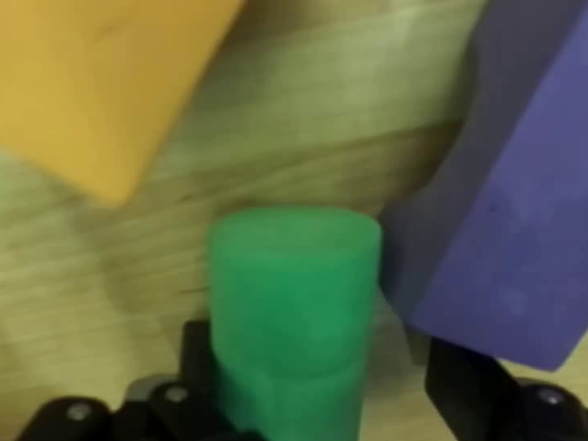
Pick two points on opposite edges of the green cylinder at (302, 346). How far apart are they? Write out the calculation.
True size ≈ 3.4 cm
Edges: (212, 339), (367, 352)
Size in pixels = √((367 - 212)² + (352 - 339)²) = 156 px
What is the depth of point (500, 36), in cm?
11.8
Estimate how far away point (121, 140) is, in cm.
10.5
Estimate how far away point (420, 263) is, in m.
0.121
